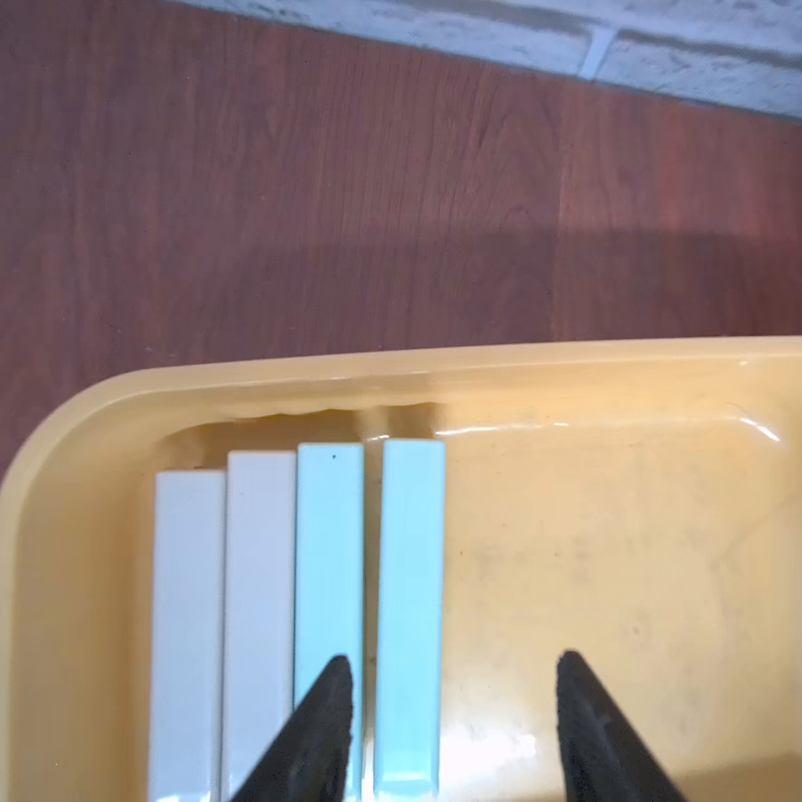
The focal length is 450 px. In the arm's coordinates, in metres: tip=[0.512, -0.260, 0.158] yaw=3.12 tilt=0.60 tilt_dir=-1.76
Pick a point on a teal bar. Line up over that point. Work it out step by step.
Teal bar: at (413, 494)
Spot straight below the gripper: (437, 564)
Offset right in the image ≈ -0.010 m
Offset up in the image ≈ 0.027 m
Image right, in the arm's axes = (cos(yaw), sin(yaw)) = (cos(3.12), sin(3.12)) = (-1.000, 0.022)
Image up, in the arm's axes = (-sin(yaw), cos(yaw)) = (-0.022, -1.000)
Move = offset right × image right + offset up × image up = -0.010 × (-1.000, 0.022) + 0.027 × (-0.022, -1.000) = (0.009, -0.027) m
New position = tip + move = (0.512, -0.260) + (0.009, -0.027) = (0.521, -0.287) m
Distance to move = √(0.009² + (-0.027)²) = 0.028 m
Lined up to begin with (within 0.02 m)? 0.028 ≥ 0.02, so no
